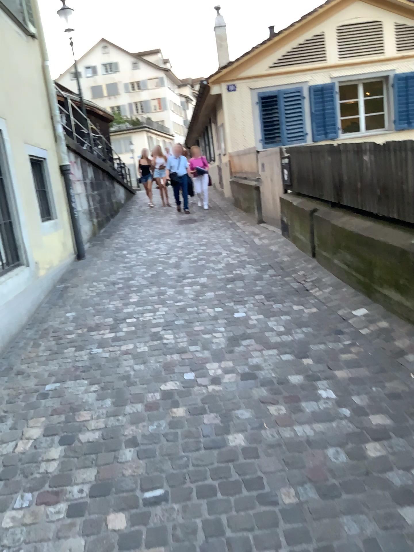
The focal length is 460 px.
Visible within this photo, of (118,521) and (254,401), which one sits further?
(254,401)

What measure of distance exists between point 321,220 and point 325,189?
37cm

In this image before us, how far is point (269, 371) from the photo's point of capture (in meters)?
2.89

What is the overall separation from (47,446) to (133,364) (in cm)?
93

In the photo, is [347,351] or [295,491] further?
[347,351]

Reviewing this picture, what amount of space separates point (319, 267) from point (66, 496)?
3.61 metres

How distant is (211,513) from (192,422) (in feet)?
2.07

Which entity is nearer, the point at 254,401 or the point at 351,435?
the point at 351,435

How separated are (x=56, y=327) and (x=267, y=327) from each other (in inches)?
73.2

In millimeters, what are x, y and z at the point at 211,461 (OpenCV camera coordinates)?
(24, 863, 2074)

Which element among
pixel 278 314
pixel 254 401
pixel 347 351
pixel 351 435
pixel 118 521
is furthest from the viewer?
pixel 278 314

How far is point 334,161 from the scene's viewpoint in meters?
4.45

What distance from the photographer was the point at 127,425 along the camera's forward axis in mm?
2420

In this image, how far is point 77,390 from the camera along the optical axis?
9.35 ft

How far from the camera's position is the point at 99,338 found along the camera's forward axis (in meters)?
3.69

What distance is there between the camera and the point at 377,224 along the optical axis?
3.74 metres

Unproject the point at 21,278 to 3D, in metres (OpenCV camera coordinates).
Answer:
(-1.79, 0.08, 4.47)

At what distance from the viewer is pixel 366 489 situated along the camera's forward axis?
6.04 ft

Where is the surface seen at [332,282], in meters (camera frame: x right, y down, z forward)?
(1.20, 0.12, 4.39)

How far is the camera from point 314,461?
202cm

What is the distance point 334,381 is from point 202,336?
117 centimetres

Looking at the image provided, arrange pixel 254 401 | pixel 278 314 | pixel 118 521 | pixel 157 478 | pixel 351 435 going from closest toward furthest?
pixel 118 521, pixel 157 478, pixel 351 435, pixel 254 401, pixel 278 314

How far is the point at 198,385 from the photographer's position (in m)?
2.78
